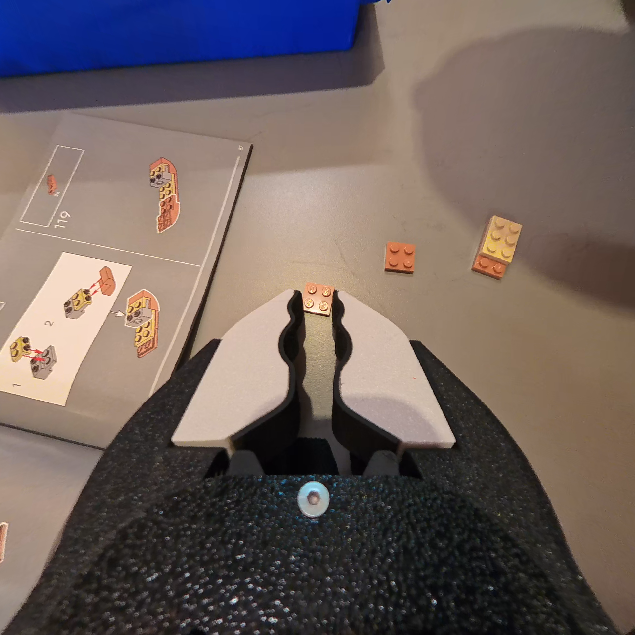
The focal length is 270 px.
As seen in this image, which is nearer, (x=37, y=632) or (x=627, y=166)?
(x=37, y=632)

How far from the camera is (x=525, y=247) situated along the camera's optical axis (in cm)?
15.2

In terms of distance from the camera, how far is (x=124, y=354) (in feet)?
0.444

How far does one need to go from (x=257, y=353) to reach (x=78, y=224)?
0.154m

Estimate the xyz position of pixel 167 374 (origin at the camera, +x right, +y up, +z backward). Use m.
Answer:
(-0.074, -0.028, -0.131)

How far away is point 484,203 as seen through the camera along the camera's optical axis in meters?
0.158

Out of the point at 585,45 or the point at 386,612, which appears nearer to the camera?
the point at 386,612

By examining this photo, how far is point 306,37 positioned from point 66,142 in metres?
0.166

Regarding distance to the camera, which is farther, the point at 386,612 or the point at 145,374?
the point at 145,374

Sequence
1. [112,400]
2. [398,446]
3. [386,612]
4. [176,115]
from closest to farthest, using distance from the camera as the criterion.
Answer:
1. [386,612]
2. [398,446]
3. [112,400]
4. [176,115]

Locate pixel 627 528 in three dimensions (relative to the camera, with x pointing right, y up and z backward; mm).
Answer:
(142, -96, -122)

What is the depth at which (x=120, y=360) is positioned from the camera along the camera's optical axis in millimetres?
134

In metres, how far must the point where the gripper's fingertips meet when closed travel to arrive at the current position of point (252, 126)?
0.123

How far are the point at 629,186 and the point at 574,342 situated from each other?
0.106m

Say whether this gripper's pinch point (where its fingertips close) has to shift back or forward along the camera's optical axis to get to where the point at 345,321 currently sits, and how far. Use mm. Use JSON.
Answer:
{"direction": "back", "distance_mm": 40}

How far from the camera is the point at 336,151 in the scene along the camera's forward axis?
16.7 centimetres

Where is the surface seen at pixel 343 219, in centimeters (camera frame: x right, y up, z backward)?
(1.5, 5.8, -15.7)

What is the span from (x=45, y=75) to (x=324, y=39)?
0.191 metres

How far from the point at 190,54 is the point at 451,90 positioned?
17.1 cm

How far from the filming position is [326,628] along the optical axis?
3.6 centimetres

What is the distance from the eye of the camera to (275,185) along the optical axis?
163 mm

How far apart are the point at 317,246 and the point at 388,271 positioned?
1.69 inches

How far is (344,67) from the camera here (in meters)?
0.181

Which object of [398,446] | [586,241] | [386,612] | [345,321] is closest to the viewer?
[386,612]

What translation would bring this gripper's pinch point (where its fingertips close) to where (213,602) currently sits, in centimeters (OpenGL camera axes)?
(-1.4, -5.2, 10.5)

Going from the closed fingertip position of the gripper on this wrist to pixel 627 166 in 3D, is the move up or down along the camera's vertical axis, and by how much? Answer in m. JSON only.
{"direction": "up", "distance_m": 0.080}

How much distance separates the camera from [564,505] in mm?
124
